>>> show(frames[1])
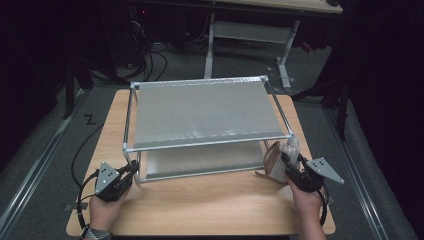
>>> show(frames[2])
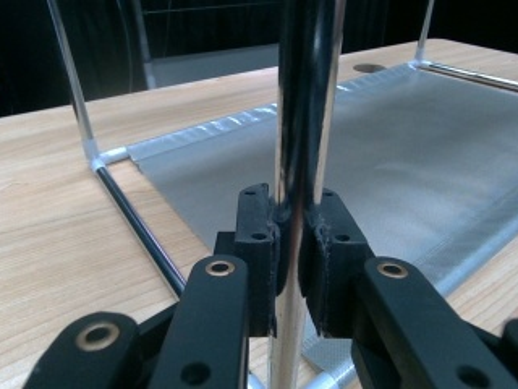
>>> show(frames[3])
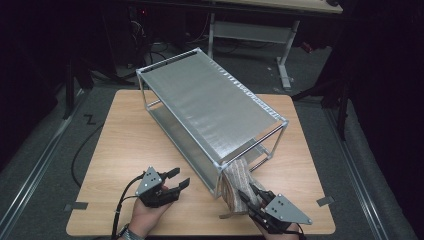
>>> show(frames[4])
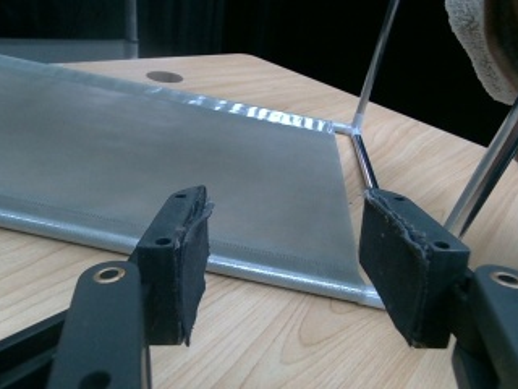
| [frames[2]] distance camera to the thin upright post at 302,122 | 0.072 meters |
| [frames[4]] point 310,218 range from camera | 0.260 meters |
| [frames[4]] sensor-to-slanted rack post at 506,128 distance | 0.143 meters |
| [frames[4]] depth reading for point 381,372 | 0.167 meters |
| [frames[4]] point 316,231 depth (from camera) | 0.249 meters |
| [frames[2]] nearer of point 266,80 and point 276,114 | Point 276,114 |
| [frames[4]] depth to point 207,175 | 0.282 meters |
